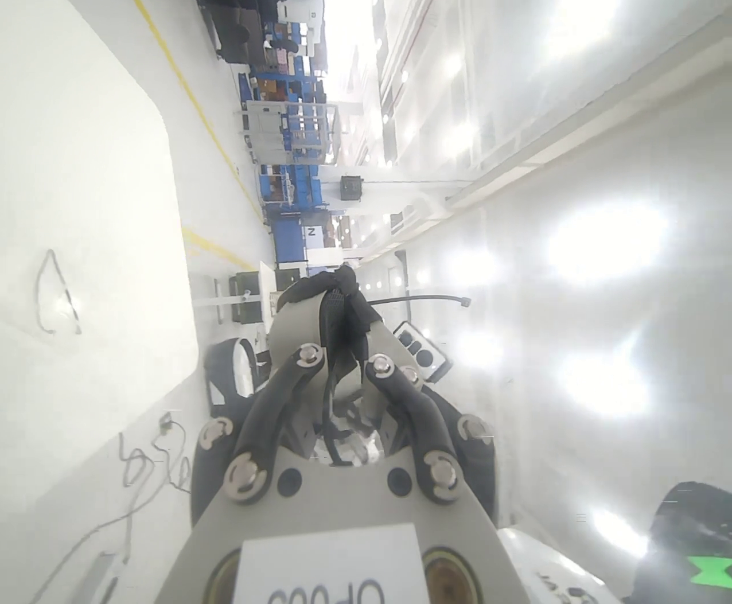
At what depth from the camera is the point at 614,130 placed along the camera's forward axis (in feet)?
6.947

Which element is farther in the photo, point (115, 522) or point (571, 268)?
point (571, 268)

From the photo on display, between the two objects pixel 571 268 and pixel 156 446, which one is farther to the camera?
pixel 571 268

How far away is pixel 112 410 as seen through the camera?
303 mm

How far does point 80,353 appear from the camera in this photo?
265 millimetres

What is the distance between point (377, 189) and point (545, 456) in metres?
4.648

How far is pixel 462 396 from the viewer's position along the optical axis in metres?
4.788

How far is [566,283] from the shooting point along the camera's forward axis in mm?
2672

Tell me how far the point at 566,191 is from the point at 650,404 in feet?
6.331

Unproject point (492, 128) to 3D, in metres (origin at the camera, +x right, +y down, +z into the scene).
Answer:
(1.693, -2.344, 3.544)

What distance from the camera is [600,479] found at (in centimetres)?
268.9

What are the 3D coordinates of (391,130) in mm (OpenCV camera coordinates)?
(575, -4019, 5995)

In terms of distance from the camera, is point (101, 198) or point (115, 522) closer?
point (101, 198)

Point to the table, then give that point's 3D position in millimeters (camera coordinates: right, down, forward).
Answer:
[85, 141], at (-342, -195, 289)

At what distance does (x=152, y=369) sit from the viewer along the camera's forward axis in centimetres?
39.1

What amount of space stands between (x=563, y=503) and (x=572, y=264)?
9.148ft

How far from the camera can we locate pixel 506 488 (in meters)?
3.899

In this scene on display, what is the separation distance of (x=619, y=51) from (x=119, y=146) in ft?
10.542
